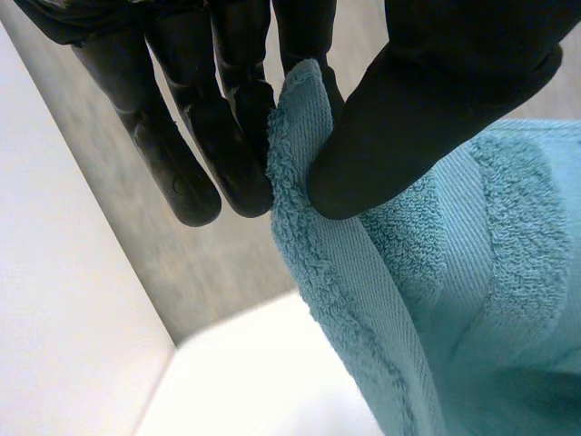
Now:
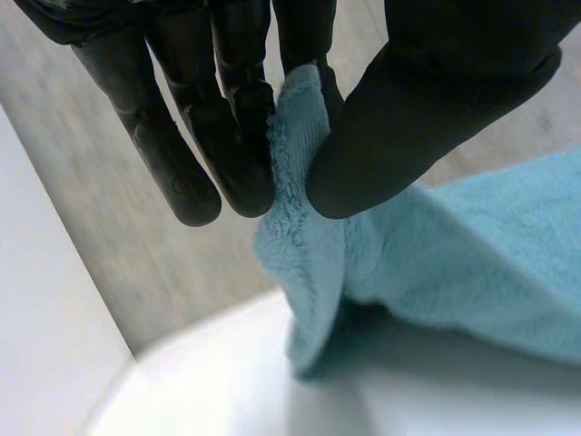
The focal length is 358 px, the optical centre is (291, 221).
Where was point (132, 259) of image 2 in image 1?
[171, 261]
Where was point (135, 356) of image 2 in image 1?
[177, 345]
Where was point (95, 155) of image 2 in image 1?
[139, 171]
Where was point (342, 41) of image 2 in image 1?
[362, 64]
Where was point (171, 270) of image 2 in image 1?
[205, 271]
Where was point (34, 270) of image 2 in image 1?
[96, 277]
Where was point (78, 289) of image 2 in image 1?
[129, 290]
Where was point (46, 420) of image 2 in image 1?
[118, 402]
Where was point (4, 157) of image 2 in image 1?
[65, 178]
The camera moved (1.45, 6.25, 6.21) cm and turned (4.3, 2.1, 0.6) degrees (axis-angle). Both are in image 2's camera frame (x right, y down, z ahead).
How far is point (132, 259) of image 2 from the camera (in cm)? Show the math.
Same point in image 1: (171, 261)
Lens distortion: small
Without the rotation = (171, 261) rotated by (-4.3, -2.1, -0.6) degrees = (155, 291)
Disparity in y = 291 - 259 = 32 px
Pixels from centre = 291 - 221 = 70 px
Depth = (focal length · move down - pixels from centre · move ahead) / disparity = (358 · 6.25 - 70 · 6.21) / 32 = (2237.5 - 434.7) / 32 = 1802.8 / 32 = 56.3 cm
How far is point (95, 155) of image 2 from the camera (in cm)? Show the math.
Same point in image 1: (139, 171)
Lens distortion: small
Without the rotation = (139, 171) rotated by (-4.3, -2.1, -0.6) degrees = (124, 199)
Disparity in y = 199 - 155 = 44 px
Pixels from centre = 199 - 221 = -22 px
Depth = (focal length · move down - pixels from centre · move ahead) / disparity = (358 · 6.25 - (-22) · 6.21) / 44 = (2237.5 - (-136.62)) / 44 = 2374.12 / 44 = 54.0 cm
